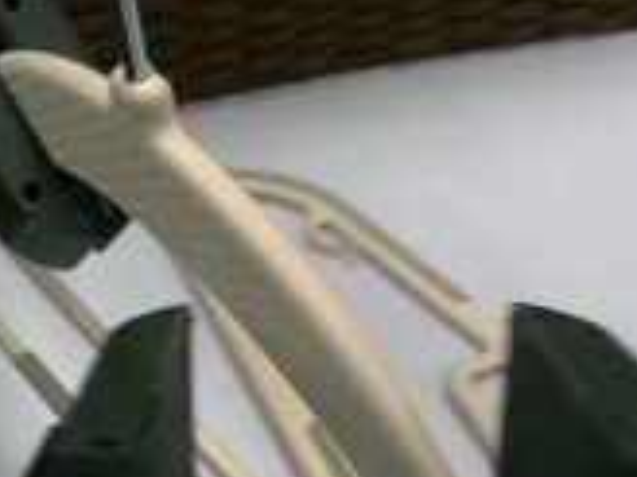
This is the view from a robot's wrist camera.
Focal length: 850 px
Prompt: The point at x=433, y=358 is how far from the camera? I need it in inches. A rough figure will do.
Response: 11 in

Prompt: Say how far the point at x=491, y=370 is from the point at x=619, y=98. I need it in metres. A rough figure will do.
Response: 0.19 m

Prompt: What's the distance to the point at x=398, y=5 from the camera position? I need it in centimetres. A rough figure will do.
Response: 40 cm

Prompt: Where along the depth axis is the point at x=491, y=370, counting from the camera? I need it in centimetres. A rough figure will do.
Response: 28 cm

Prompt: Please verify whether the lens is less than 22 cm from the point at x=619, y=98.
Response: no

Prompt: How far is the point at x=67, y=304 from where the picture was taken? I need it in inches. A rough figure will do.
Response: 12 in

